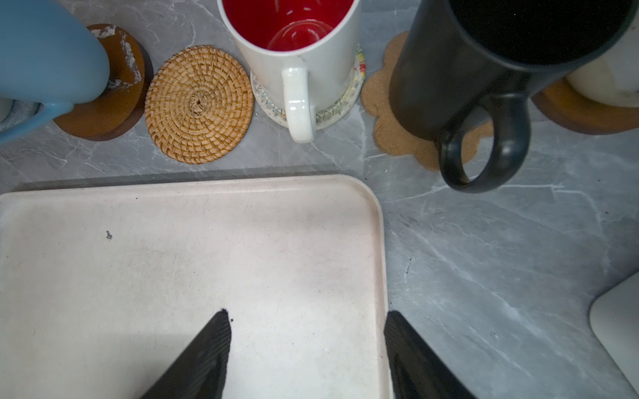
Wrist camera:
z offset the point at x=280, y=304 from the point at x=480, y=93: 8 cm
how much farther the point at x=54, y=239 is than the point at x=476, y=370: 3 cm
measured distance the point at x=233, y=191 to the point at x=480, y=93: 19 cm
